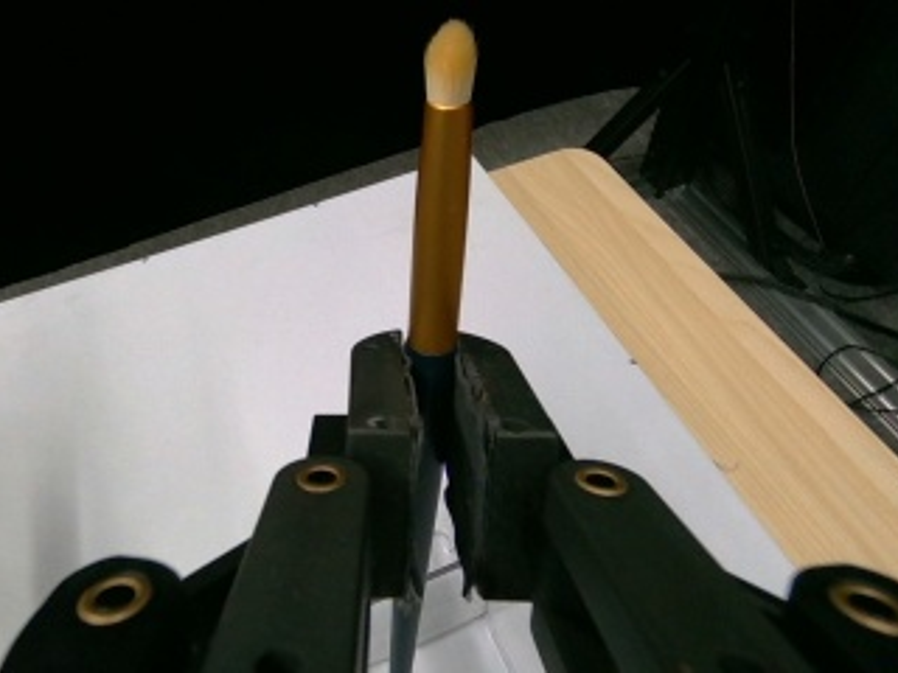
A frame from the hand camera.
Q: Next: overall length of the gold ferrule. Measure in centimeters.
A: 3.5
